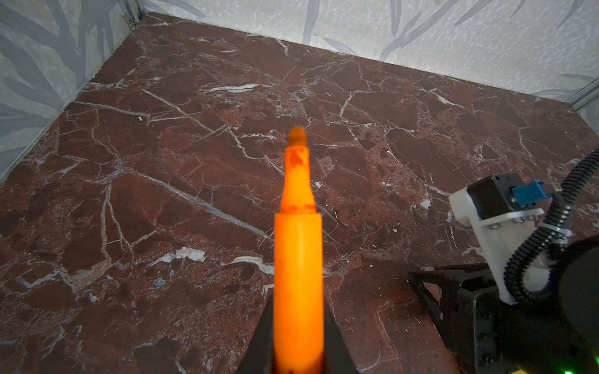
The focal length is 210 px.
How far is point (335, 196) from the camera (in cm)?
30.7
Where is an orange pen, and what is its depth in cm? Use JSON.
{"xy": [298, 329], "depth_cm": 6.0}
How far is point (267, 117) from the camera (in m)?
0.361
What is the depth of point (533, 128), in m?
0.496
